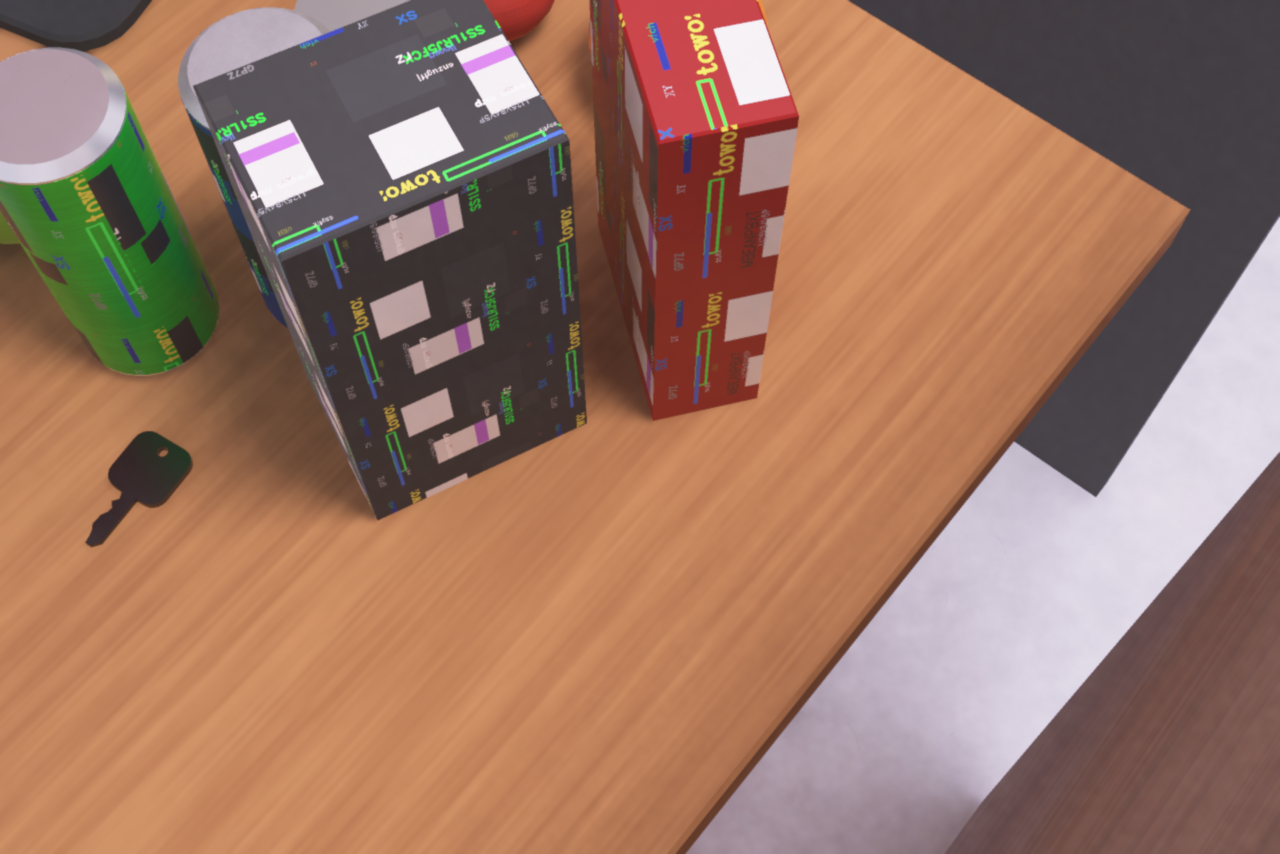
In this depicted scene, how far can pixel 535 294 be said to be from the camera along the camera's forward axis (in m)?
0.499

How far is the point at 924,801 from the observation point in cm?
136.6

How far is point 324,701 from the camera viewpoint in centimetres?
54.9

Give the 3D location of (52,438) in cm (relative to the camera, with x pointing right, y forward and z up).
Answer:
(-22.0, 59.4, -0.4)

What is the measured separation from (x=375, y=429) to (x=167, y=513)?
109 mm

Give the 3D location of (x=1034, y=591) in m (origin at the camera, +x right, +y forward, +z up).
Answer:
(0.362, 1.451, -0.151)

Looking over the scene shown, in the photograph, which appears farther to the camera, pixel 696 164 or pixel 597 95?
pixel 597 95

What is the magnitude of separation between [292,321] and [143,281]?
7.4 centimetres

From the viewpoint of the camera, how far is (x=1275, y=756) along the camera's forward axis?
0.666ft

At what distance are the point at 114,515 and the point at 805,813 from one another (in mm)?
904

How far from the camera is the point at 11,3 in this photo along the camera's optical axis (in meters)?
0.673

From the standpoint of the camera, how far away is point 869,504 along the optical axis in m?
0.582

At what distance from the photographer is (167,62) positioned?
0.672m

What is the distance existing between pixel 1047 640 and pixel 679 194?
1061 mm

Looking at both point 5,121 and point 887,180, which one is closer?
point 5,121

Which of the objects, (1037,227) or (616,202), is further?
(1037,227)

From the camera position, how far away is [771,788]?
137.0 cm
